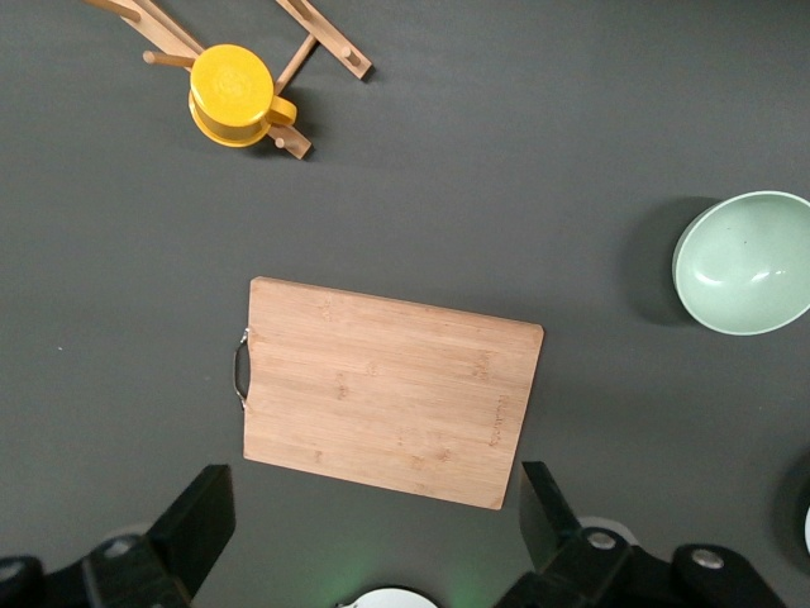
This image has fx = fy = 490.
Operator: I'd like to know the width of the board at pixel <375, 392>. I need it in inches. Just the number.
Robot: 12.8
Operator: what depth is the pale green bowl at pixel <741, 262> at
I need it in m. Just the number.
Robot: 0.490
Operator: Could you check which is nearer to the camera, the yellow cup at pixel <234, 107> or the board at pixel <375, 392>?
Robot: yellow cup
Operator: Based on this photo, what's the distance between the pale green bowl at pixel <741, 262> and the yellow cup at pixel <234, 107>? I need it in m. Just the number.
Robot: 0.504
